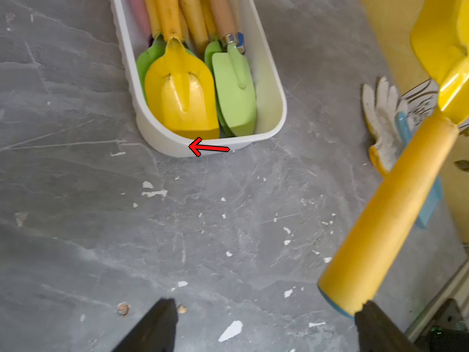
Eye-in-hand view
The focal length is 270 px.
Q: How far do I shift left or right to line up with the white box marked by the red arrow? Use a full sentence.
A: The lateral shift required before the jaws line up with the white box marked by the red arrow is 6.0 cm left.
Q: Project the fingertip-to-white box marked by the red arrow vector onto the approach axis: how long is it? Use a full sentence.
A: The axial distance from the jaws to the white box marked by the red arrow is 15.4 cm.
